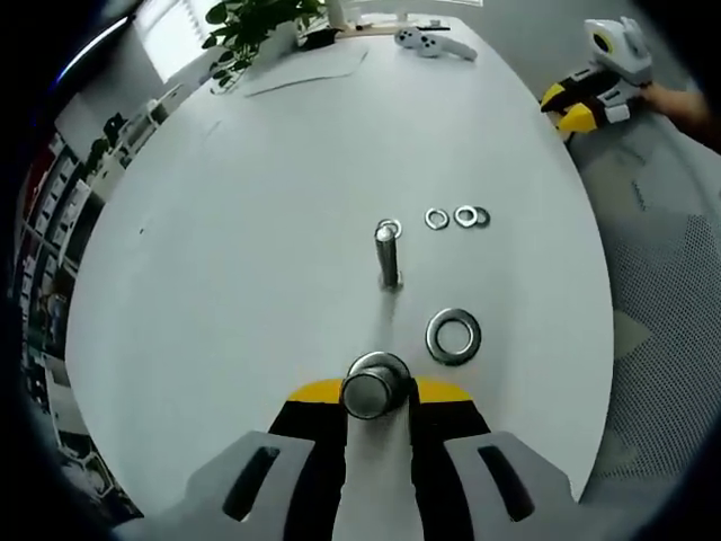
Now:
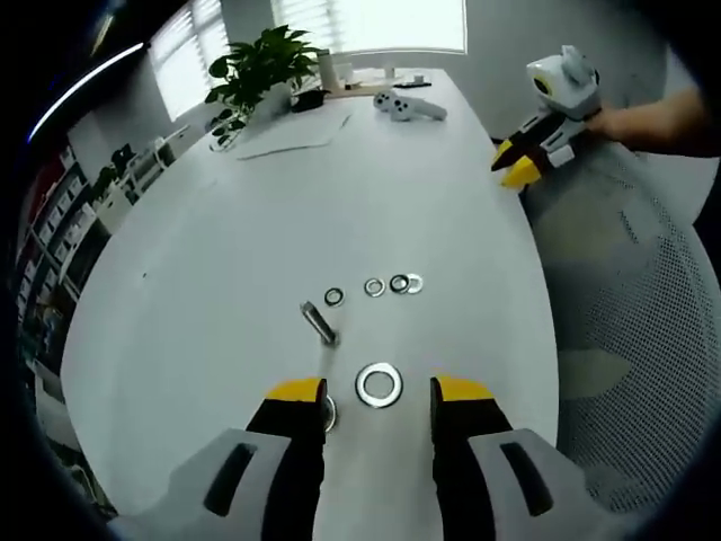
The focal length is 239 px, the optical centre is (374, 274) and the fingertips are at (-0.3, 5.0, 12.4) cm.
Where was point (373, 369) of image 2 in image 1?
[447, 316]
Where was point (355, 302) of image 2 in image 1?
[415, 236]
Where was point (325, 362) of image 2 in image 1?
[384, 310]
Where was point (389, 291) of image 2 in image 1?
[453, 224]
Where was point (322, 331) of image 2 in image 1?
[387, 270]
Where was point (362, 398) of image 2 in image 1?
[433, 352]
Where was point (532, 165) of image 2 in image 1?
[589, 114]
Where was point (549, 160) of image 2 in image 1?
[605, 114]
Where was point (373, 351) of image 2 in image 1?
[443, 294]
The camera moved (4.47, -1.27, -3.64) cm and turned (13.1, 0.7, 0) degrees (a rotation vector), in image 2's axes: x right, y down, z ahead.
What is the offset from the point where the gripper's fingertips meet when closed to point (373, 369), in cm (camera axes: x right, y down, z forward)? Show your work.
In image 1: (447, 316)
Lens distortion: small
With the camera's turn undone = (447, 316) rotated by (-13.1, -0.7, 0) degrees = (449, 375)
Disparity in x = 449 − 373 = 76 px
Pixels from centre = 449 − 374 = 75 px
Depth = (focal length × move right − pixels from centre × move ahead) / disparity = (239 × 4.47 − 75 × (-3.64)) / 76 = (1068.33 − (-273)) / 76 = 1341.33 / 76 = 17.6 cm
Right of the camera ≈ 0.0 cm
Down from the camera ≈ 7.4 cm
From the fingertips = (right, down, depth) − fingertips = (0.0, 7.4, 17.6) − (-0.3, 5.0, 12.4) = (0.3, 2.4, 5.2) cm
If I closed now, would that point be between the fingertips? no
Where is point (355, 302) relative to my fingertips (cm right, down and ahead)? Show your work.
In image 1: (415, 236)
Lens distortion: small
With the camera's turn undone = (415, 236) rotated by (-13.1, -0.7, 0) degrees = (412, 291)
Disparity in x = 412 − 355 = 57 px
Pixels from centre = 412 − 374 = 38 px
Depth = (focal length × move right − pixels from centre × move ahead) / disparity = (239 × 4.47 − 38 × (-3.64)) / 57 = (1068.33 − (-138.32)) / 57 = 1206.65 / 57 = 21.2 cm
Right of the camera = (x − centre x) × depth / focal length = (355 − 374) × 21.2 / 239 = -1.7 cm
Down from the camera = (y − centre y) × depth / focal length = (302 − 274) × 21.2 / 239 = 2.5 cm
From the fingertips = (right, down, depth) − fingertips = (-1.7, 2.5, 21.2) − (-0.3, 5.0, 12.4) = (-1.4, -2.5, 8.8) cm
If I closed now, would that point be between the fingertips? no
